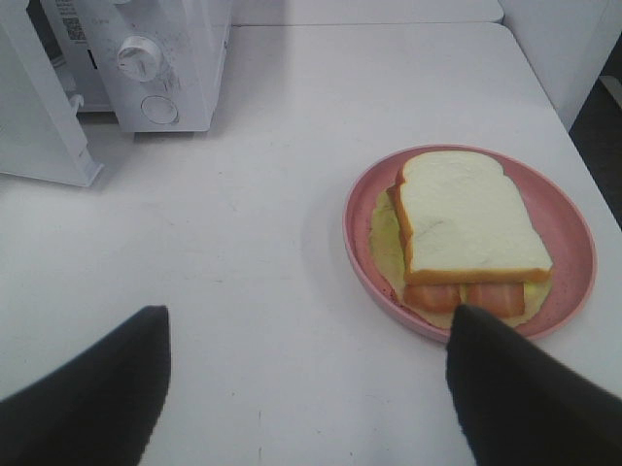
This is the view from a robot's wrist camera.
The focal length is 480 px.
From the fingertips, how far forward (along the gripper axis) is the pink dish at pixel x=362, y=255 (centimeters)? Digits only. 27.4
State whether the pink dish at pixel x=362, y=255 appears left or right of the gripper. right
